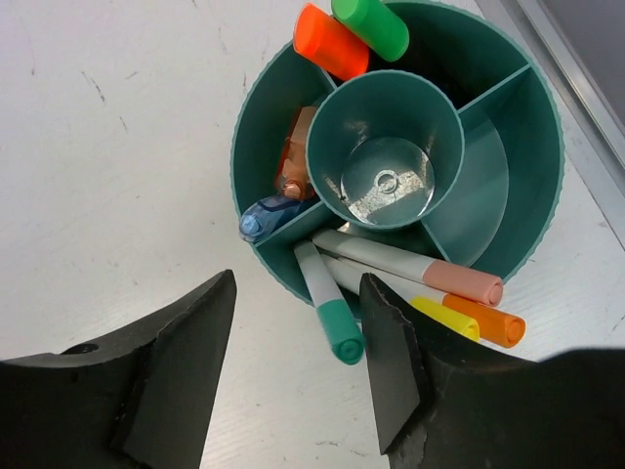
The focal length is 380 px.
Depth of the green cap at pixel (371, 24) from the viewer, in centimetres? 15.6 cm
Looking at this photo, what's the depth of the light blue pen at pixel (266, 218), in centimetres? 17.1 cm
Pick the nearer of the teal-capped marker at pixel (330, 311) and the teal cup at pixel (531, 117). the teal-capped marker
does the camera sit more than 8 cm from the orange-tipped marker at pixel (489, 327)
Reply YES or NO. YES
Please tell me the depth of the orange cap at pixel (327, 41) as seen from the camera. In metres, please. 0.162 m
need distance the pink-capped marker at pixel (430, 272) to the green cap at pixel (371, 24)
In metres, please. 0.104 m
